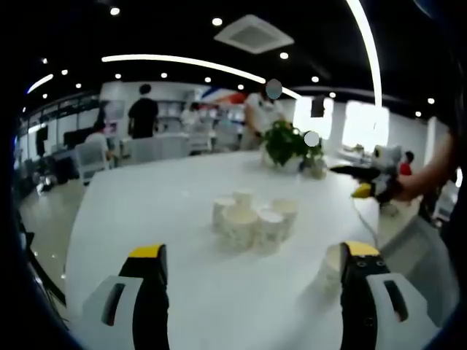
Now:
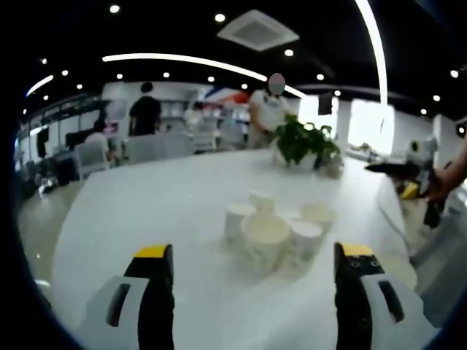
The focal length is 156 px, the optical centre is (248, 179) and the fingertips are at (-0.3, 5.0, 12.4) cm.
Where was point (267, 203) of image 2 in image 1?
[245, 197]
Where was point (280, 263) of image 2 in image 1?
[251, 242]
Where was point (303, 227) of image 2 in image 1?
[268, 215]
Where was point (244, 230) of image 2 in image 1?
[225, 217]
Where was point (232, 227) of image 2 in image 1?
[217, 215]
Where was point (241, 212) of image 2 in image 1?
[224, 203]
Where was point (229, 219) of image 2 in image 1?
[215, 209]
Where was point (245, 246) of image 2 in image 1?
[225, 228]
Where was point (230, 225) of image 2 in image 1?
[216, 214]
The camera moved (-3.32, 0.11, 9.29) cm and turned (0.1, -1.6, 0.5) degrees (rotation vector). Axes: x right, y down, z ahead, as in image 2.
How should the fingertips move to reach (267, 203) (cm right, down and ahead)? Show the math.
In image 1: (245, 197)
Lens distortion: too large to triangulate
Estimated depth ≈ 31.2 cm
Right of the camera = (x - centre x) × depth / focal length = (267 - 248) × 31.2 / 156 = 3.8 cm
Down from the camera = (y - centre y) × depth / focal length = (203 - 179) × 31.2 / 156 = 4.8 cm
Offset = (right, down, depth) - fingertips = (3.8, 4.8, 31.2) - (-0.3, 5.0, 12.4) = (4.1, -0.2, 18.8) cm
If I closed now, would that point be between the fingertips? no
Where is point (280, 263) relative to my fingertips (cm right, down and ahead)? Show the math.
In image 1: (251, 242)
Lens distortion: too large to triangulate
Estimated depth ≈ 23.2 cm
Right of the camera ≈ 5.4 cm
Down from the camera ≈ 14.3 cm
Offset = (right, down, depth) - fingertips = (5.4, 14.3, 23.2) - (-0.3, 5.0, 12.4) = (5.7, 9.3, 10.8) cm
If I closed now, would that point be between the fingertips? no
